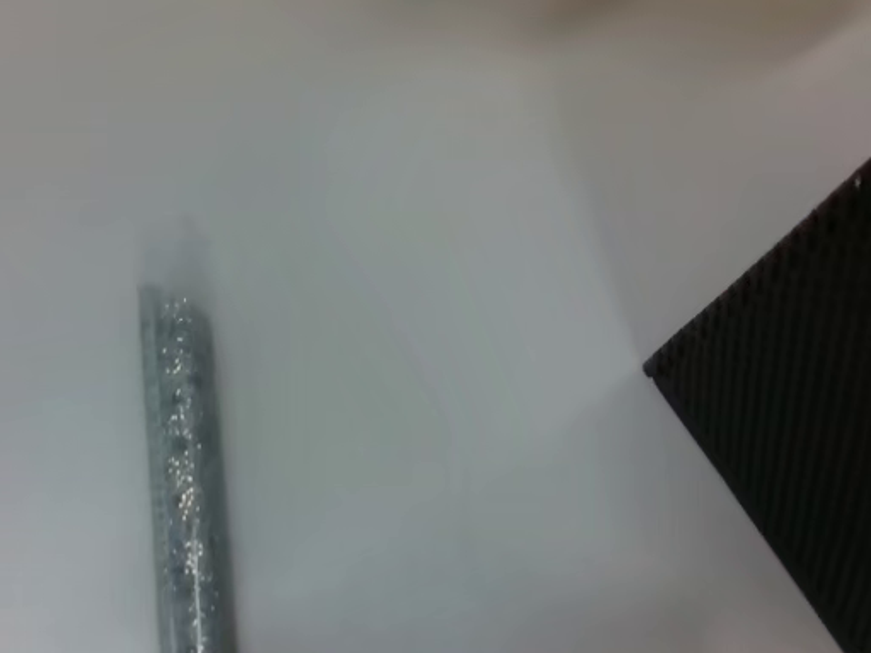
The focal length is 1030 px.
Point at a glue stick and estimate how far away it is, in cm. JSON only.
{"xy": [190, 537], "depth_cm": 19.4}
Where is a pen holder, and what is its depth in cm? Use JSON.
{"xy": [786, 456], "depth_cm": 18.5}
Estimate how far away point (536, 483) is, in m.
0.210
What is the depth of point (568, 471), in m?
0.211
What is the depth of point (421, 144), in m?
0.231
